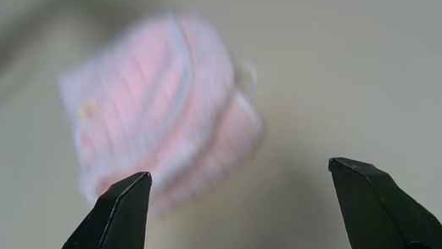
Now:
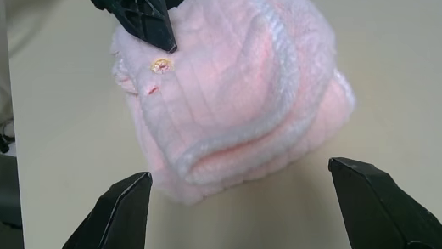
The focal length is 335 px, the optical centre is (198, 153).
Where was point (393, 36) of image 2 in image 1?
[318, 51]
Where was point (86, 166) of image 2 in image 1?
[43, 207]
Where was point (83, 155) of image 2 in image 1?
[40, 196]
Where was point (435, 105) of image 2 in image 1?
[353, 114]
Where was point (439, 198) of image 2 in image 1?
hidden
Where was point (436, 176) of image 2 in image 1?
hidden
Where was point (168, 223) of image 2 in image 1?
out of view
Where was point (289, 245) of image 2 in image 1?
out of view
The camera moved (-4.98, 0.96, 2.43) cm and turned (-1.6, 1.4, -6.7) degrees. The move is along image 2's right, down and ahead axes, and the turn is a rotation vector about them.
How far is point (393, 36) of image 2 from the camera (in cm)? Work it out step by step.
Same point in image 1: (318, 51)
Lens distortion: small
With the camera's turn undone = (318, 51) rotated by (1.6, -1.4, 6.7) degrees = (321, 56)
Disparity in x = 321 - 393 = -72 px
Pixels from centre = 321 - 198 = 123 px
Depth = (focal length * move right - pixels from centre * move ahead) / disparity = (335 * (-4.98) - 123 * 2.43) / (-72) = (-1668.3 - 298.89) / (-72) = -1967.19 / (-72) = 27.3 cm
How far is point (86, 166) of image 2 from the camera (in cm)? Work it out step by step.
Same point in image 1: (43, 207)
Lens distortion: small
With the camera's turn undone = (43, 207) rotated by (1.6, -1.4, 6.7) degrees = (29, 179)
Disparity in x = 29 - 86 = -57 px
Pixels from centre = 29 - 198 = -169 px
Depth = (focal length * move right - pixels from centre * move ahead) / disparity = (335 * (-4.98) - (-169) * 2.43) / (-57) = (-1668.3 - (-410.67)) / (-57) = -1257.63 / (-57) = 22.1 cm
